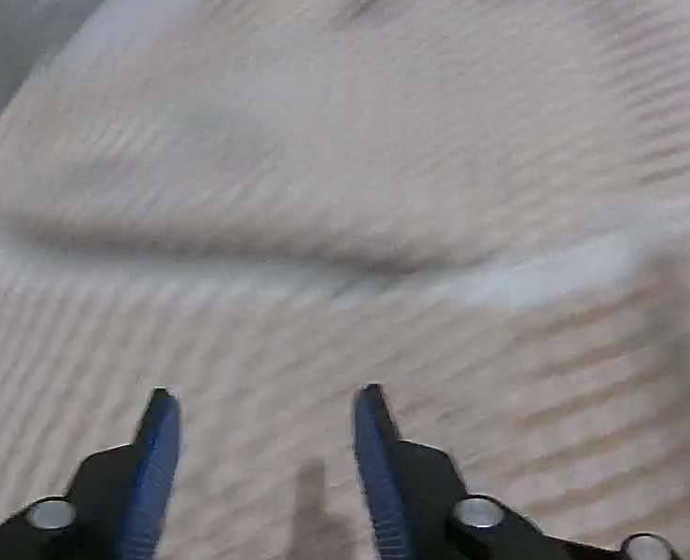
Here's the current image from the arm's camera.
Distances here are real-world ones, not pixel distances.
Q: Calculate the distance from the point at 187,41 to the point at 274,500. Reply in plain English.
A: Straight-line distance, the point at 187,41 to the point at 274,500: 322 mm.
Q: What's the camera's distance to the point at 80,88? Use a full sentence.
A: From the look of it, the point at 80,88 is 338 mm from the camera.
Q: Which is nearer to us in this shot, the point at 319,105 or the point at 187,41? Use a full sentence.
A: Of the point at 319,105 and the point at 187,41, nearest the camera position is the point at 319,105.
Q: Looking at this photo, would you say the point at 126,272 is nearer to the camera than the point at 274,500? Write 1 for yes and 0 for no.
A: 0
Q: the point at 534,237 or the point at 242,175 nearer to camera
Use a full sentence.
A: Depth-wise, of the point at 534,237 and the point at 242,175, the nearer is the point at 534,237.
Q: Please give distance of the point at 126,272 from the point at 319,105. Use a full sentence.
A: The segment joining the point at 126,272 and the point at 319,105 has a length of 120 mm.
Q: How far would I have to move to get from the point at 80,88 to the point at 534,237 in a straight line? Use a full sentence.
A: The straight-line distance between the point at 80,88 and the point at 534,237 is 302 mm.
